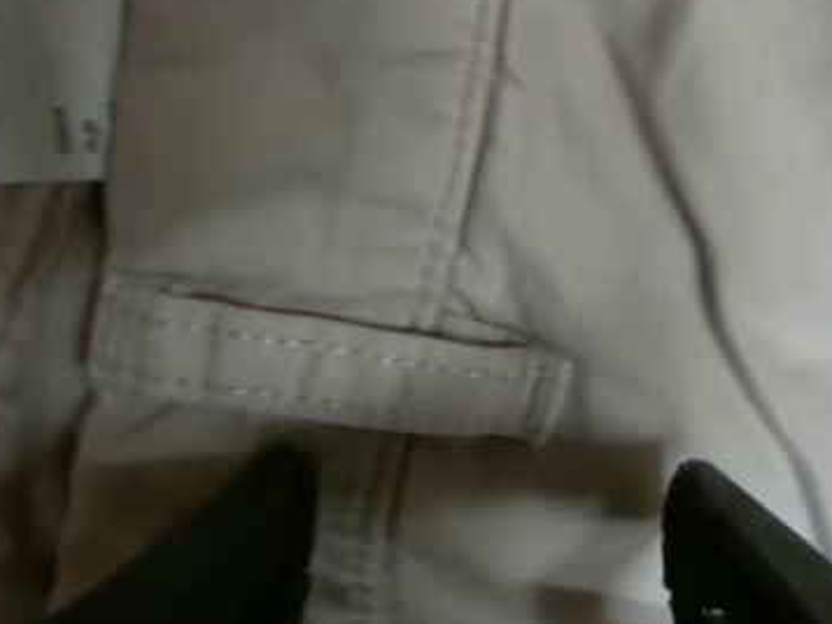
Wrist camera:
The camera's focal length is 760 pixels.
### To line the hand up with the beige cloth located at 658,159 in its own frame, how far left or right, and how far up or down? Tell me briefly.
Shift 0.9 inches to the right and 1.3 inches up.

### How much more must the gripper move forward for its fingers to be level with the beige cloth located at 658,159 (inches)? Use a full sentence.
For the fingertips to be even with the beige cloth located at 658,159, the arm must advance 1 inch.

